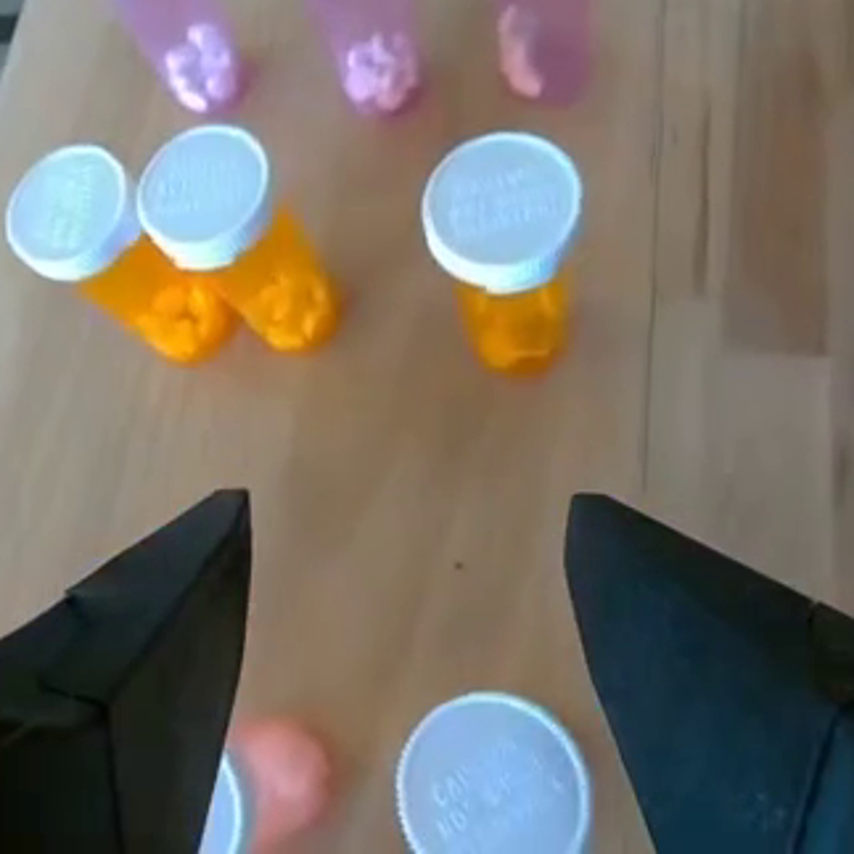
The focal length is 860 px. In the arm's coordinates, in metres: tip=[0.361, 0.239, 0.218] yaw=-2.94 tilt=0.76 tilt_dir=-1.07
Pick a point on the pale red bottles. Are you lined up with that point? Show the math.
Pale red bottles: pixel (493, 770)
Where the gripper would land if it went straight down: (496, 604)
Offset right in the picture: about 0.004 m
Offset up in the picture: about -0.028 m
Picture right, in the arm's axes = (cos(yaw), sin(yaw)) = (cos(-2.94), sin(-2.94)) = (-0.980, -0.200)
Picture up, in the arm's axes = (-sin(yaw), cos(yaw)) = (0.200, -0.980)
Move = offset right * picture right + offset up * picture up = 0.004 * (-0.980, -0.200) + (-0.028) * (0.200, -0.980) = (-0.010, 0.027) m
Goal = tip + move = (0.361, 0.239) + (-0.010, 0.027) = (0.351, 0.266) m
Length of the move = sqrt((-0.010)^2 + 0.027^2) = 0.029 m
Lined up (within 0.02 m)? 0.029 >= 0.02, so no
